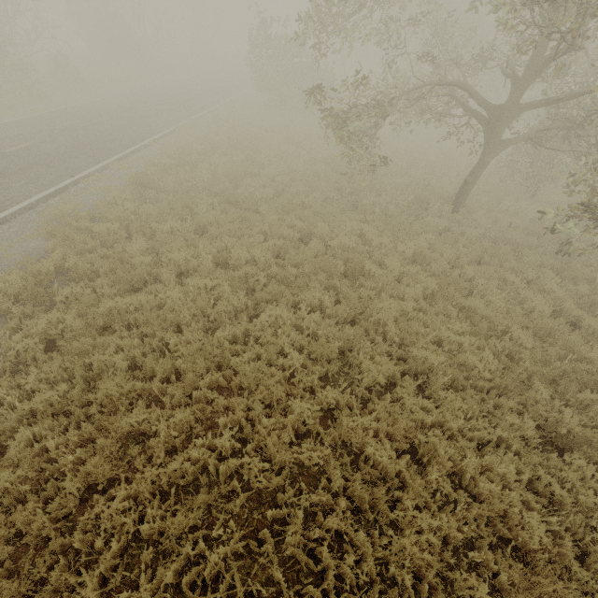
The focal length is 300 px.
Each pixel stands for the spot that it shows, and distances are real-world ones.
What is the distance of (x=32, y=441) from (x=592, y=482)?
8718 millimetres

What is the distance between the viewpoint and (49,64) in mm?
22031

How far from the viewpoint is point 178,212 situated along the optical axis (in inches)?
391

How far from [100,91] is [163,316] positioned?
26724 mm

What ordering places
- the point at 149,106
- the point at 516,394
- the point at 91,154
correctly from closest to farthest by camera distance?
the point at 516,394 → the point at 91,154 → the point at 149,106

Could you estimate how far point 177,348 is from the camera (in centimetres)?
603

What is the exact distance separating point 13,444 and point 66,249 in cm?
460

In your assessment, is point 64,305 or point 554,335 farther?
point 554,335

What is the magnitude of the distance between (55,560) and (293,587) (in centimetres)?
294

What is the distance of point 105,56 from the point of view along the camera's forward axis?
107ft

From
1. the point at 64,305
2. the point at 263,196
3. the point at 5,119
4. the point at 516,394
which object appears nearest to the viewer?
the point at 516,394

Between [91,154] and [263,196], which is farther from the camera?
[91,154]

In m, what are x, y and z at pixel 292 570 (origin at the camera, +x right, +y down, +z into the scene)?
(-0.08, 3.54, 3.90)

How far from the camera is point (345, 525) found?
4.28 m

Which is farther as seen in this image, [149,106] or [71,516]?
[149,106]

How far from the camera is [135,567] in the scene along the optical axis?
3.78 metres

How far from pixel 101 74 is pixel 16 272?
3031cm

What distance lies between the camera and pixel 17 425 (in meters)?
4.66

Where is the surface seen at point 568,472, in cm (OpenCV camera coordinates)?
(430, 276, 477)

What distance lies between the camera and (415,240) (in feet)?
33.0

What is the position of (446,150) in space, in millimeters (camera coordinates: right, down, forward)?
(8913, -8970, 18109)

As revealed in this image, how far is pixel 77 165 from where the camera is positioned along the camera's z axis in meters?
11.8
